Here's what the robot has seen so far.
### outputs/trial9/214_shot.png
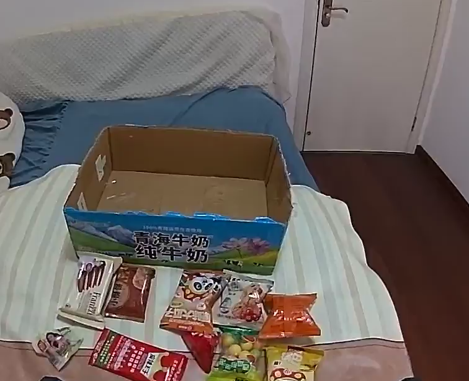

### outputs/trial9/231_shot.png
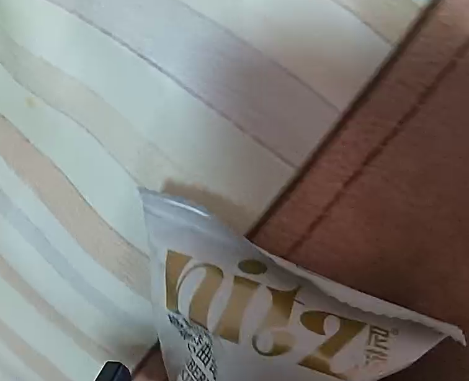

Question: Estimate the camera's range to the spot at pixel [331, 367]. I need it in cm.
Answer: approx. 7.6 centimeters

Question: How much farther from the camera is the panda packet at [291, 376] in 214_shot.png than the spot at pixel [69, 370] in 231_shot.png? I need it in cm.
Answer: 32.3 centimeters

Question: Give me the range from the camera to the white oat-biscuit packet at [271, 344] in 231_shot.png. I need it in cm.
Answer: approx. 8.1 centimeters

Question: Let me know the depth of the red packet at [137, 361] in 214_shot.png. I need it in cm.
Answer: approx. 47.5 centimeters

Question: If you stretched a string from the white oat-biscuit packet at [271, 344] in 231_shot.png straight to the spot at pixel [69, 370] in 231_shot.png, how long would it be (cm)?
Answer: approx. 8.8 centimeters

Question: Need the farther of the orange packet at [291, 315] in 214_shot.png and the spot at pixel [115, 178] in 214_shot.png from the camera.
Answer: the spot at pixel [115, 178] in 214_shot.png

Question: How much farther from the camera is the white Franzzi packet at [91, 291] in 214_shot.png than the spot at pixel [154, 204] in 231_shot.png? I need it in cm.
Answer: 44.4 centimeters

